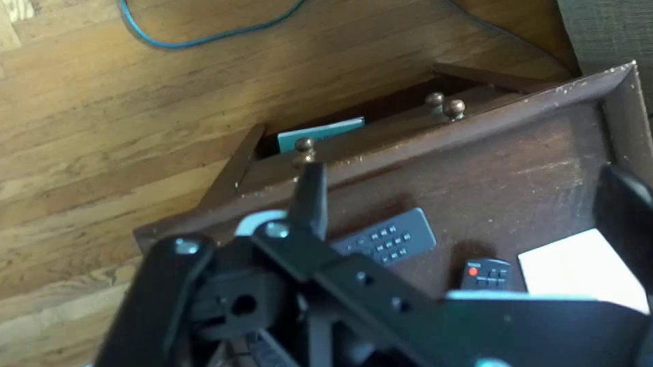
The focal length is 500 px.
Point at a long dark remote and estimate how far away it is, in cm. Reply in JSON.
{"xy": [487, 271], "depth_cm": 51.0}
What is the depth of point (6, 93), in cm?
108.7
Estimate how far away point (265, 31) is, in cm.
111.4
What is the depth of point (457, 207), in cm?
52.1
